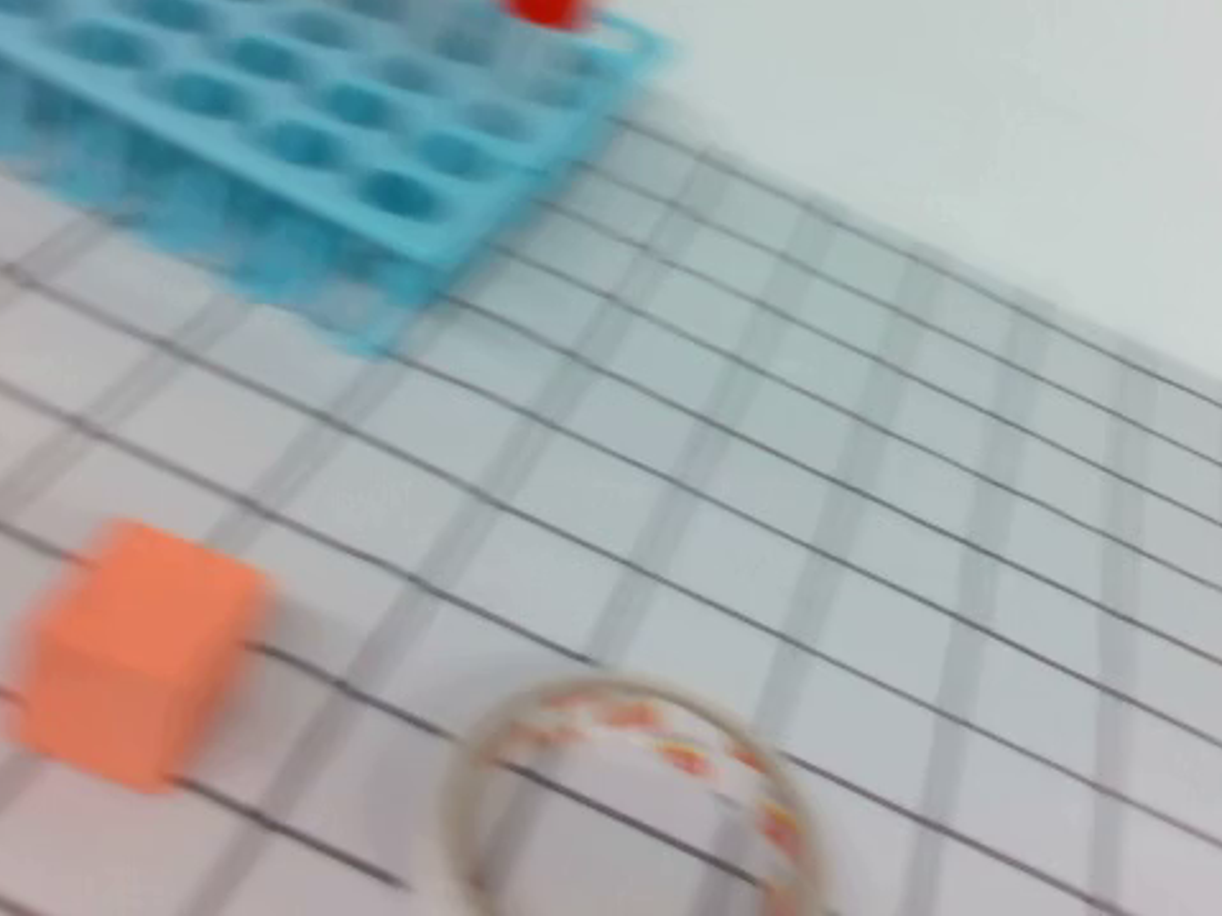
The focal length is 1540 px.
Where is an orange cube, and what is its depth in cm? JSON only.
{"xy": [141, 649], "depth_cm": 31.3}
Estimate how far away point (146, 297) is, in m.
0.450
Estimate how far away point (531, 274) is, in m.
0.532
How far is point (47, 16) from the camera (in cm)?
47.2
